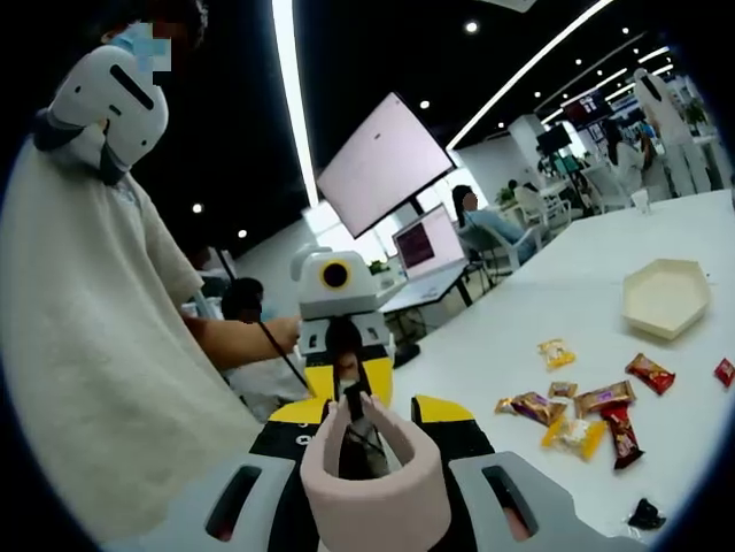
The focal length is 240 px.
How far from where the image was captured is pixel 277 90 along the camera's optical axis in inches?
68.84

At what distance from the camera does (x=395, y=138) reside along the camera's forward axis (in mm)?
734

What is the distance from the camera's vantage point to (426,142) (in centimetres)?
67.8

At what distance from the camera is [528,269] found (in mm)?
729

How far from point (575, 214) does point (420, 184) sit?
247.7 centimetres

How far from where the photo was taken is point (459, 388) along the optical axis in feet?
1.324

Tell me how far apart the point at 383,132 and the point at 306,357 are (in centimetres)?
83.3

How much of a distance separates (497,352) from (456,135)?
17.352ft

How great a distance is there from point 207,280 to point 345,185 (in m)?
1.998

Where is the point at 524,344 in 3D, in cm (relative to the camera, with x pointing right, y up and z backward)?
(29.8, -11.7, -40.0)

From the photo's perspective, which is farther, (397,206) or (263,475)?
(397,206)

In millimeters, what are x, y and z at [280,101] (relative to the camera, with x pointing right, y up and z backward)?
(-981, 1966, -1932)

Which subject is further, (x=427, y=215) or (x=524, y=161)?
(x=524, y=161)

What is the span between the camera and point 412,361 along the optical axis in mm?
616

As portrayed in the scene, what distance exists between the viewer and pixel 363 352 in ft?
0.586

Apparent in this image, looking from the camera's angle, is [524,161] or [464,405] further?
[524,161]

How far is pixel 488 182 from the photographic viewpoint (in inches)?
187.32
